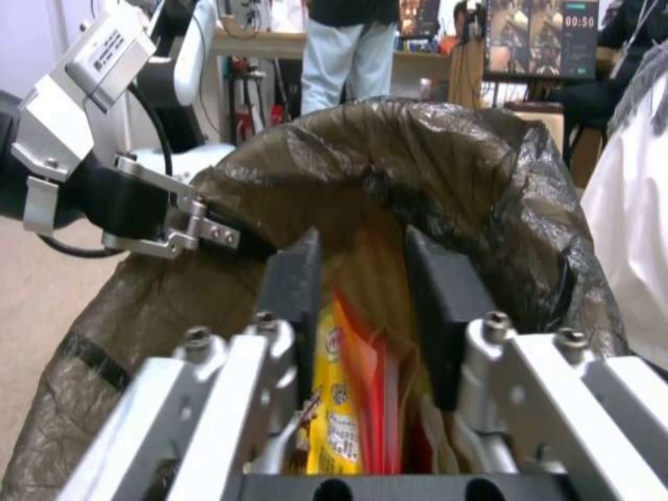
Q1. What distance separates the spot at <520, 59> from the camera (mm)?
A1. 1588 mm

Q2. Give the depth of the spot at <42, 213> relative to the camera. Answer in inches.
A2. 7.3 in

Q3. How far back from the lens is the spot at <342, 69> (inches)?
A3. 58.1 in

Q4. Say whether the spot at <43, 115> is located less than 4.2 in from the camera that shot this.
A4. no

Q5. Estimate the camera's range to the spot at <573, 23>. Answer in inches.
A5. 61.3 in

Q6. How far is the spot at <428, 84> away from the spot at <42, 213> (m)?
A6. 2.731 m

